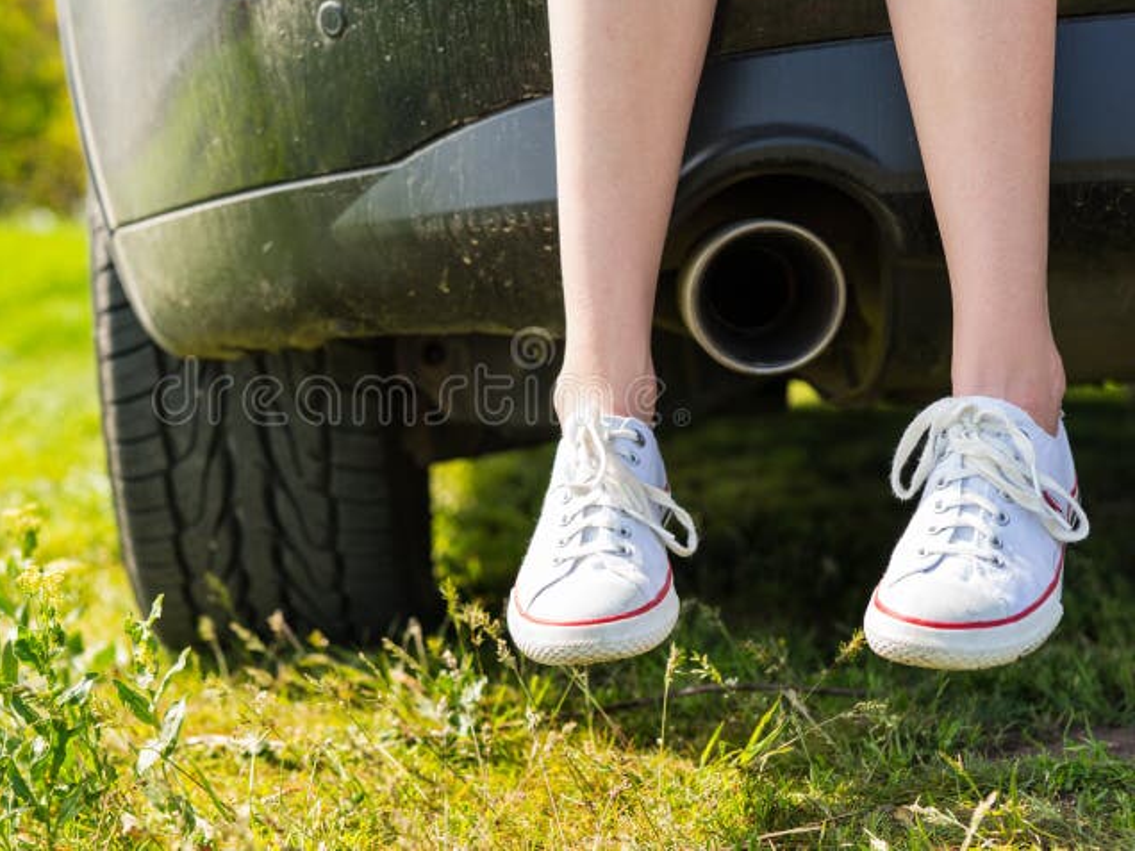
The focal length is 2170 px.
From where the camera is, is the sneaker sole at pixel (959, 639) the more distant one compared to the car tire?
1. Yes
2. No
2. No
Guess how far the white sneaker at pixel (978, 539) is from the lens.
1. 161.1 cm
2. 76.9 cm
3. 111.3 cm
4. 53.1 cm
3. 111.3 cm
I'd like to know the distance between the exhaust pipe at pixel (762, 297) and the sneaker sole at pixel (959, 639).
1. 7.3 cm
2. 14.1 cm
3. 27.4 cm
3. 27.4 cm
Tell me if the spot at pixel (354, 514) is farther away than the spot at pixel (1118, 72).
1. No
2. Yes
2. Yes
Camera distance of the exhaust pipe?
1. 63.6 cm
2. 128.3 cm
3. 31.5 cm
2. 128.3 cm
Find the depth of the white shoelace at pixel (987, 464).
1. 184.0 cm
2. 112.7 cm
2. 112.7 cm
